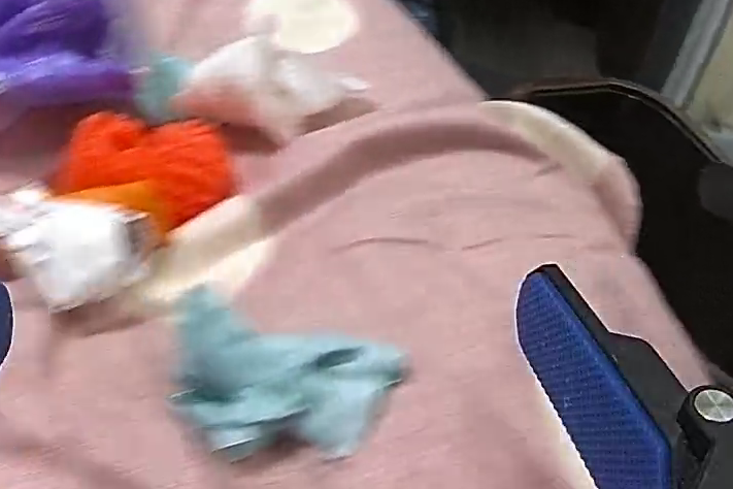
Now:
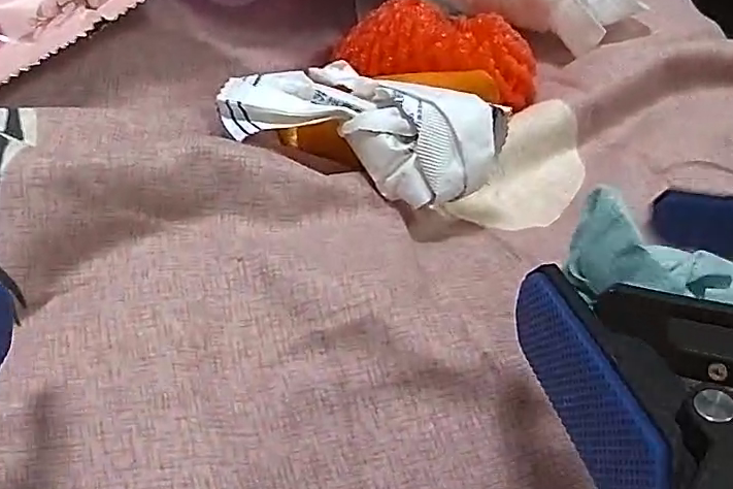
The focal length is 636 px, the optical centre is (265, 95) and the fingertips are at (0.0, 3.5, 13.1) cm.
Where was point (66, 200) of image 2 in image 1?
out of view
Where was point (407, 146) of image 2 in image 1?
[39, 259]
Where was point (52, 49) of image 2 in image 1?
out of view
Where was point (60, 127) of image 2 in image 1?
out of view
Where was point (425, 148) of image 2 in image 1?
[51, 260]
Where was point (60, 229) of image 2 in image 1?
out of view
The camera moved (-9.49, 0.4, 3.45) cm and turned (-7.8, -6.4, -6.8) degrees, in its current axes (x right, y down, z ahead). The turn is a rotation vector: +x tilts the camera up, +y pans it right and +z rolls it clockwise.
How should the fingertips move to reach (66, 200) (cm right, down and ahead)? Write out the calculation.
In image 1: out of view, so can't triangulate
Depth ≈ 14.8 cm
Right of the camera ≈ -4.8 cm
Down from the camera ≈ 2.6 cm
Offset = (right, down, depth) - fingertips = (-4.8, 2.6, 14.8) - (0.0, 3.5, 13.1) = (-4.8, -0.9, 1.7) cm
Between the fingers? no
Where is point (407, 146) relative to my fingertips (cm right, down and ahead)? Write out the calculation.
In image 1: (39, 259)
Lens distortion: noticeable, but triangulation still works here
Without the rotation = (39, 259) rotated by (7.8, 6.4, 6.8) degrees = (109, 143)
Parallax in x = 109 - 407 = -298 px
Pixels from centre = 109 - 265 = -156 px
Depth = (focal length · move right - pixels from centre · move ahead) / parallax = (636 · (-9.49) - (-156) · 3.45) / (-298) = (-6035.64 - (-538.2)) / (-298) = -5497.44 / (-298) = 18.4 cm
Right of the camera = (x - centre x) · depth / focal length = (407 - 265) · 18.4 / 636 = 4.1 cm
Down from the camera = (y - centre y) · depth / focal length = (146 - 95) · 18.4 / 636 = 1.5 cm
Offset = (right, down, depth) - fingertips = (4.1, 1.5, 18.4) - (0.0, 3.5, 13.1) = (4.1, -2.0, 5.3) cm
Between the fingers? no
